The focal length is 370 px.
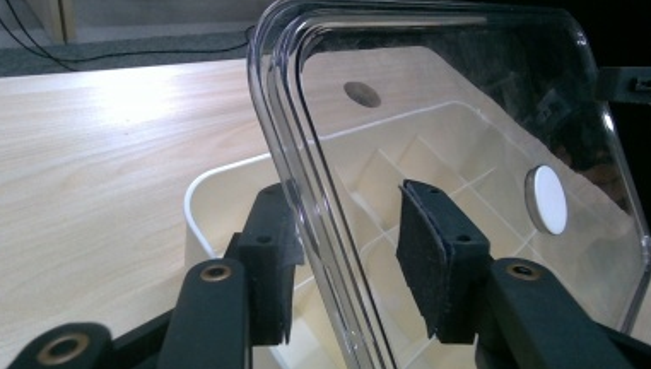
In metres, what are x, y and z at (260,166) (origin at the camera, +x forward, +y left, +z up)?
(0.208, 0.037, 0.010)

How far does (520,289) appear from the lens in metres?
0.065

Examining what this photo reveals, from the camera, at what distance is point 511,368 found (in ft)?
0.212

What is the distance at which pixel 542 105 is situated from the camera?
28.4 centimetres

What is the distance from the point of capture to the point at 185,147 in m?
0.289

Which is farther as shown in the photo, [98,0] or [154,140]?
[98,0]

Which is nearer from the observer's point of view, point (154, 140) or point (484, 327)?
point (484, 327)

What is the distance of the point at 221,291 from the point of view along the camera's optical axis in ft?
0.213

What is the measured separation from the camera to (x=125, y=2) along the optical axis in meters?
1.498

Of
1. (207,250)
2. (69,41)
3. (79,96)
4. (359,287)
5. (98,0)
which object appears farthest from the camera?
(98,0)

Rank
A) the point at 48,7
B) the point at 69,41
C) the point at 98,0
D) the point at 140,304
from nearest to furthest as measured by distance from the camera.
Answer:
1. the point at 140,304
2. the point at 48,7
3. the point at 69,41
4. the point at 98,0

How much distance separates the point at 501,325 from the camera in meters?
0.063

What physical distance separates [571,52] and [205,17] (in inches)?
66.99

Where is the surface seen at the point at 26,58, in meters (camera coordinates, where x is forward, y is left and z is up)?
(1.118, 0.939, 0.395)

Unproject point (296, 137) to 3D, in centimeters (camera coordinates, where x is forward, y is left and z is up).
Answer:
(8.8, 0.7, 1.1)

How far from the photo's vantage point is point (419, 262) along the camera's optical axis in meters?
0.087

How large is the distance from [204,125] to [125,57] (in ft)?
4.109

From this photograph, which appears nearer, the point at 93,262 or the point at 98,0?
the point at 93,262

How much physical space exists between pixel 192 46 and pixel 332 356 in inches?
61.76

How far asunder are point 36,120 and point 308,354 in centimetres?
24.6

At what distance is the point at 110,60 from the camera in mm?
1271

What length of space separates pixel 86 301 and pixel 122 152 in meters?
0.112

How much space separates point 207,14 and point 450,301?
6.208 feet
